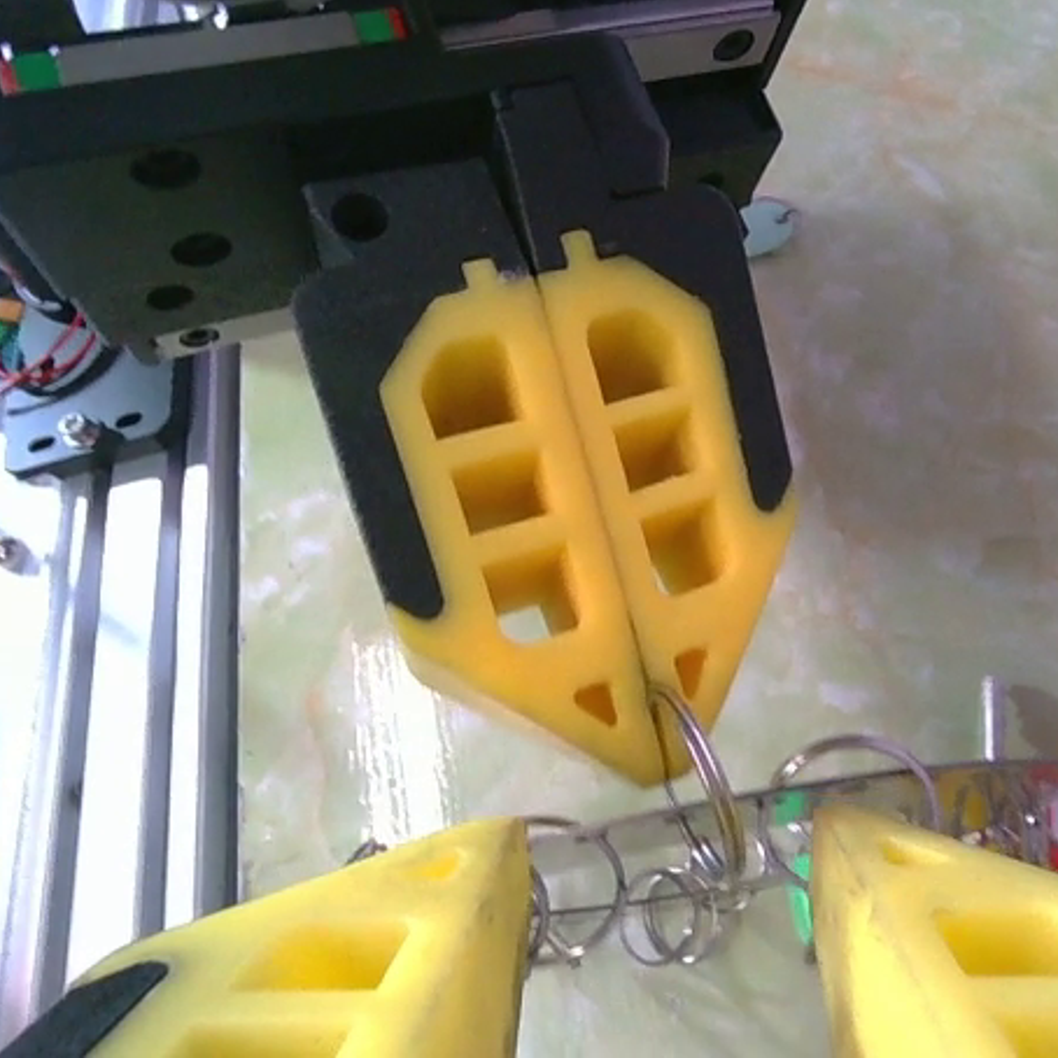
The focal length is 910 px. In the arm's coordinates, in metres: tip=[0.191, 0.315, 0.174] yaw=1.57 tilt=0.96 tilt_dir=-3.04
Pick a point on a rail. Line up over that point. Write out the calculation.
Rail: pixel (68, 711)
Spot straight below the gripper: (763, 951)
Offset right in the image: about -0.223 m
Offset up in the image: about 0.076 m
Image right, in the arm's axes = (cos(yaw), sin(yaw)) = (cos(1.57), sin(1.57)) = (0.001, 1.000)
Image up, in the arm's axes = (-sin(yaw), cos(yaw)) = (-1.000, 0.001)
Move = offset right * image right + offset up * image up = -0.223 * (0.001, 1.000) + 0.076 * (-1.000, 0.001) = (-0.076, -0.223) m
Target = tip + move = (0.191, 0.315) + (-0.076, -0.223) = (0.115, 0.092) m
Distance to move = sqrt((-0.076)^2 + (-0.223)^2) = 0.236 m
Already lined up (within 0.02 m)? 0.236 >= 0.02, so no
